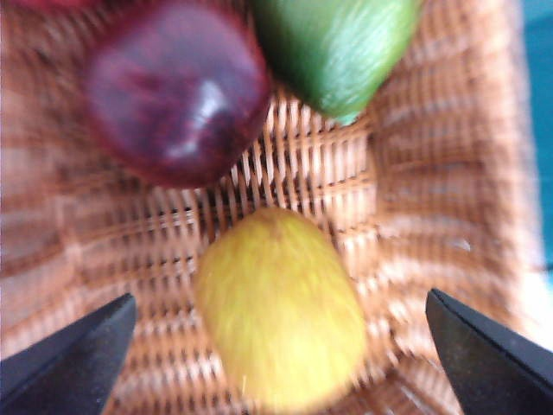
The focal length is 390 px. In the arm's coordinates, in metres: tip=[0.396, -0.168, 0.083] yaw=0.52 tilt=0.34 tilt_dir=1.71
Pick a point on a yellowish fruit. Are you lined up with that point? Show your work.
Yellowish fruit: at (280, 307)
Spot straight below the gripper: (285, 300)
Gap right in the image ≈ -0.001 m
Gap up in the image ≈ -0.002 m
Image right, in the arm's axes = (cos(yaw), sin(yaw)) = (cos(0.52), sin(0.52)) = (0.868, 0.497)
Image up, in the arm's axes = (-sin(yaw), cos(yaw)) = (-0.497, 0.868)
Move = gap right · image right + gap up · image up = -0.001 · (0.868, 0.497) + (-0.002) · (-0.497, 0.868) = (0.000, -0.002) m
Goal = tip + move = (0.396, -0.168) + (0.000, -0.002) = (0.396, -0.170) m
Length of the move = √(0.000² + (-0.002)²) = 0.002 m
Lined up (within 0.02 m)? 0.002 < 0.02, so yes
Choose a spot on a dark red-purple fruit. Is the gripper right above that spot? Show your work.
Dark red-purple fruit: at (176, 91)
Spot straight below the gripper: (285, 300)
Gap right in the image ≈ -0.030 m
Gap up in the image ≈ 0.062 m
Image right, in the arm's axes = (cos(yaw), sin(yaw)) = (cos(0.52), sin(0.52)) = (0.868, 0.497)
Image up, in the arm's axes = (-sin(yaw), cos(yaw)) = (-0.497, 0.868)
Move = gap right · image right + gap up · image up = -0.030 · (0.868, 0.497) + 0.062 · (-0.497, 0.868) = (-0.057, 0.039) m
Goal = tip + move = (0.396, -0.168) + (-0.057, 0.039) = (0.339, -0.129) m
Length of the move = √((-0.057)² + 0.039²) = 0.069 m
Lined up (within 0.02 m)? 0.069 ≥ 0.02, so no
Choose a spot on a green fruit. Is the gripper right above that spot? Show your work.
Green fruit: at (338, 47)
Spot straight below the gripper: (285, 300)
Gap right in the image ≈ 0.017 m
Gap up in the image ≈ 0.079 m
Image right, in the arm's axes = (cos(yaw), sin(yaw)) = (cos(0.52), sin(0.52)) = (0.868, 0.497)
Image up, in the arm's axes = (-sin(yaw), cos(yaw)) = (-0.497, 0.868)
Move = gap right · image right + gap up · image up = 0.017 · (0.868, 0.497) + 0.079 · (-0.497, 0.868) = (-0.025, 0.077) m
Goal = tip + move = (0.396, -0.168) + (-0.025, 0.077) = (0.371, -0.091) m
Length of the move = √((-0.025)² + 0.077²) = 0.081 m
Lined up (within 0.02 m)? 0.081 ≥ 0.02, so no
